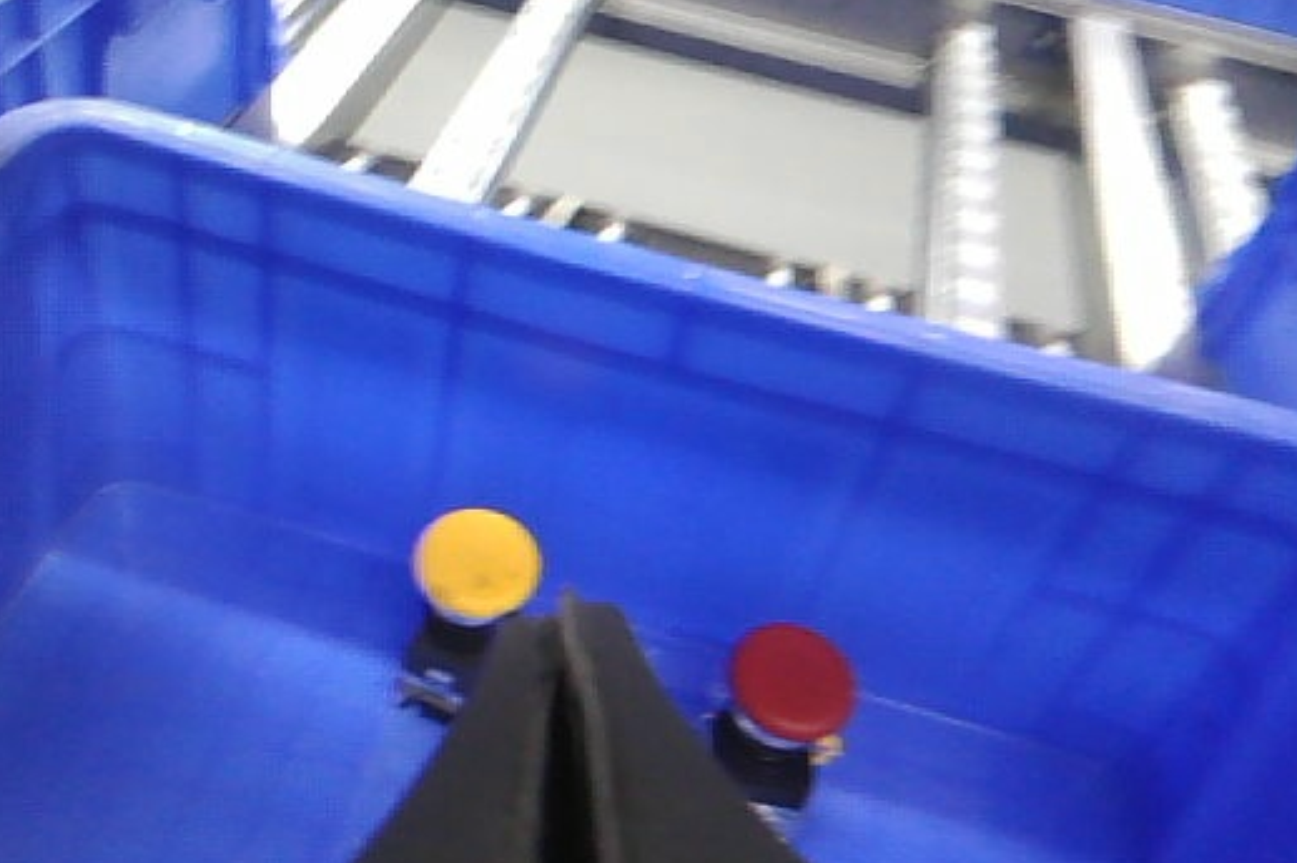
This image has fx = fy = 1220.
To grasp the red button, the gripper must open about 3.6 cm.
